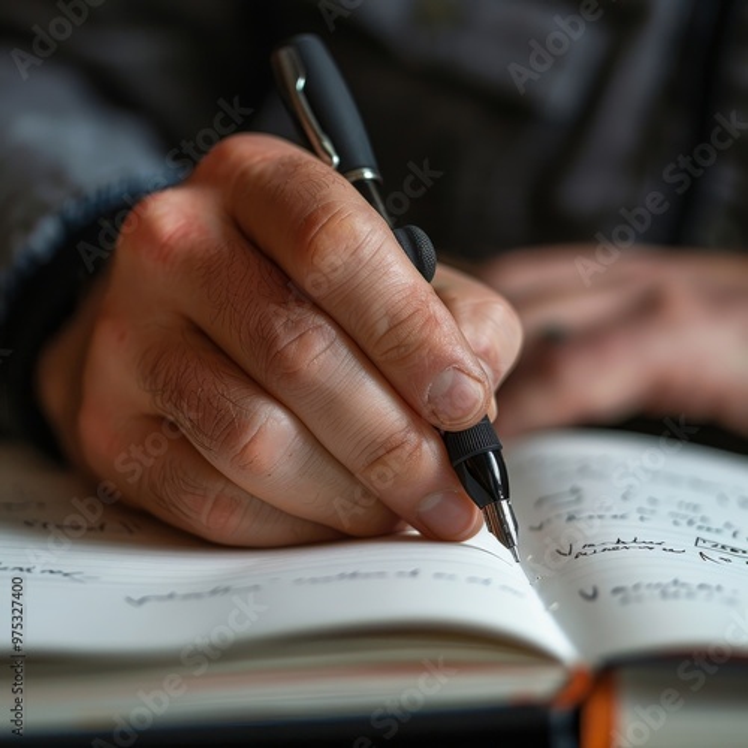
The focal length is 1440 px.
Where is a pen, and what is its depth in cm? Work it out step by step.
Position in the image: (358, 165)
Endpoints: (295, 39), (515, 560)
Apparent size = √((515 - 295)² + (560 - 39)²) = 566 px
Real size ≈ 13.0 cm
Distance = focal length × real size / apparent size = 1440 × 13.0 / 566 = 33.1 cm
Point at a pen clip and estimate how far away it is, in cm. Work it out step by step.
Position in the image: (301, 102)
Endpoints: (280, 48), (334, 168)
Apparent size = √((334 - 280)² + (168 - 48)²) = 132 px
Real size ≈ 3.1 cm
Distance = focal length × real size / apparent size = 1440 × 3.1 / 132 = 33.8 cm
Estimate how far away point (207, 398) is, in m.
0.30
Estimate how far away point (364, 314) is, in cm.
29.0
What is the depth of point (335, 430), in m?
0.29
